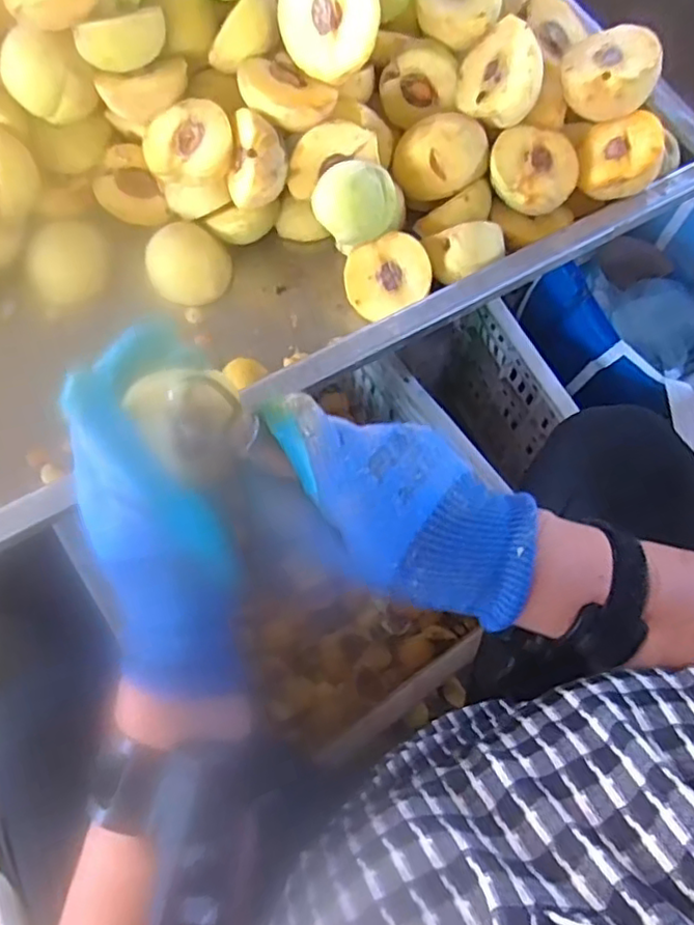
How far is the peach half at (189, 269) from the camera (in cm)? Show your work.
Endpoints: (144, 265), (233, 265)
Real size ≈ 7.4 cm
Apparent size = 233 − 144 = 89 px
Focal length ≈ 660 px
Depth = focal length × real size ÷ apparent size = 660 × 7.4 ÷ 89 = 54.9 cm
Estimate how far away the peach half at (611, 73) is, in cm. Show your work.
Endpoints: (560, 70), (662, 70)
Real size ≈ 7.9 cm
Apparent size = 662 − 560 = 102 px
Depth = focal length × real size ÷ apparent size = 660 × 7.9 ÷ 102 = 51.1 cm
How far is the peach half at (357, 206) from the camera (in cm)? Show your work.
Endpoints: (317, 220), (395, 183)
Real size ≈ 6.7 cm
Apparent size = √((395 − 317)² + (220 − 183)²) = 86 px
Depth = focal length × real size ÷ apparent size = 660 × 6.7 ÷ 86 = 51.4 cm
